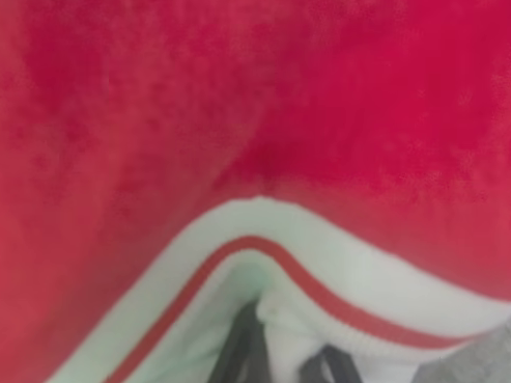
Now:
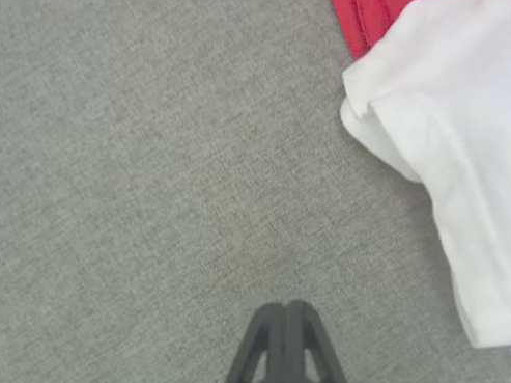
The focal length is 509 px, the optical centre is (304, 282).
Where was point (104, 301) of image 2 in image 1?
out of view
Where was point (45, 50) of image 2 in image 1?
out of view
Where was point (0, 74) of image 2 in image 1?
out of view
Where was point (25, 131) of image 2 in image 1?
out of view
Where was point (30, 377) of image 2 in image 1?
out of view
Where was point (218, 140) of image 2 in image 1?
out of view
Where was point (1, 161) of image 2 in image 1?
out of view
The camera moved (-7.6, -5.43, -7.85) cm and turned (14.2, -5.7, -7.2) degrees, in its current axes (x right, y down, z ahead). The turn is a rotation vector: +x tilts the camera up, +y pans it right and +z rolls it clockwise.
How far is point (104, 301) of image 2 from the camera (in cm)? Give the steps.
Same point in image 1: out of view, so can't triangulate
Estimated depth: about 19.4 cm
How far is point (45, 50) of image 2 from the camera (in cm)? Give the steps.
Same point in image 1: out of view, so can't triangulate
Estimated depth: about 22.0 cm
